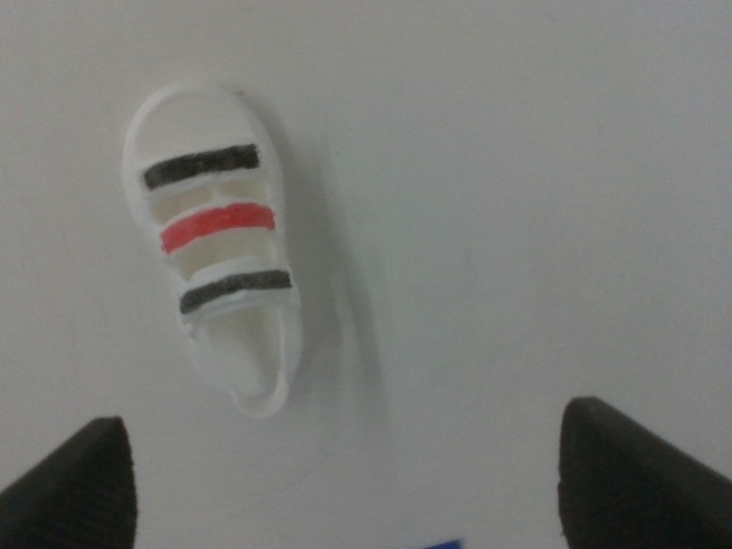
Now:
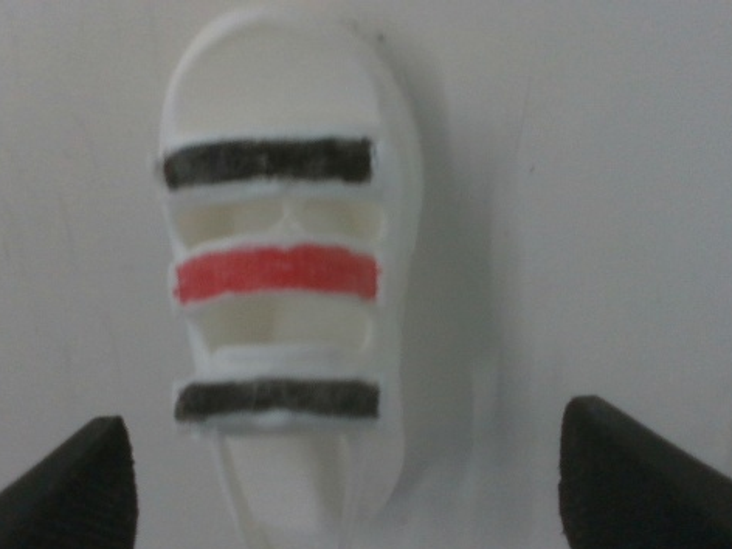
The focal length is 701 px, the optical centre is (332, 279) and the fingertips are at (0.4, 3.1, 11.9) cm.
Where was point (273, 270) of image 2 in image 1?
[220, 220]
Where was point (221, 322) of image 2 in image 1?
[194, 257]
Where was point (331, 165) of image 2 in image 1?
[237, 160]
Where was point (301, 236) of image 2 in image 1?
[230, 200]
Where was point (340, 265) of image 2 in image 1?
[254, 212]
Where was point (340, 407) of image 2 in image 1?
[271, 284]
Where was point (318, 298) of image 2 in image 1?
[247, 231]
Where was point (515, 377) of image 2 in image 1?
[355, 274]
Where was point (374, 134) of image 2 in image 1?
[255, 141]
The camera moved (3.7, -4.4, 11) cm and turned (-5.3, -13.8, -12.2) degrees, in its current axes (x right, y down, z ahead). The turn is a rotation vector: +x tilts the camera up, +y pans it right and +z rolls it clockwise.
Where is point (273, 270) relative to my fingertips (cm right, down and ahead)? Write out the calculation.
Match in image 1: (220, 220)
Lens distortion: small
With the camera's turn undone = (220, 220) rotated by (5.3, 13.8, 12.2) degrees = (410, 150)
Shift in x = 410 − 273 = 137 px
Pixels from centre = 410 − 332 = 78 px
Depth = (focal length × move right − pixels from centre × move ahead) ÷ shift = (701 × 3.7 − 78 × 11) ÷ 137 = (2593.7 − 858) ÷ 137 = 1735.7 ÷ 137 = 12.7 cm
Right of the camera = (x − centre x) × depth ÷ focal length = (273 − 332) × 12.7 ÷ 701 = -1.1 cm
Down from the camera = (y − centre y) × depth ÷ focal length = (270 − 279) × 12.7 ÷ 701 = -0.2 cm
Offset = (right, down, depth) − fingertips = (-1.1, -0.2, 12.7) − (0.4, 3.1, 11.9) = (-1.5, -3.3, 0.8) cm
Between the fingers? no
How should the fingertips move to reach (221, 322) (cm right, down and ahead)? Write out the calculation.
Match in image 1: (194, 257)
Lens distortion: small
With the camera's turn undone = (194, 257) rotated by (5.3, 13.8, 12.2) degrees = (378, 182)
Shift in x = 378 − 221 = 157 px
Pixels from centre = 378 − 332 = 46 px
Depth = (focal length × move right − pixels from centre × move ahead) ÷ shift = (701 × 3.7 − 46 × 11) ÷ 157 = (2593.7 − 506) ÷ 157 = 2087.7 ÷ 157 = 13.3 cm
Right of the camera = (x − centre x) × depth ÷ focal length = (221 − 332) × 13.3 ÷ 701 = -2.1 cm
Down from the camera = (y − centre y) × depth ÷ focal length = (322 − 279) × 13.3 ÷ 701 = 0.8 cm
Offset = (right, down, depth) − fingertips = (-2.1, 0.8, 13.3) − (0.4, 3.1, 11.9) = (-2.5, -2.3, 1.4) cm
Between the fingers? no
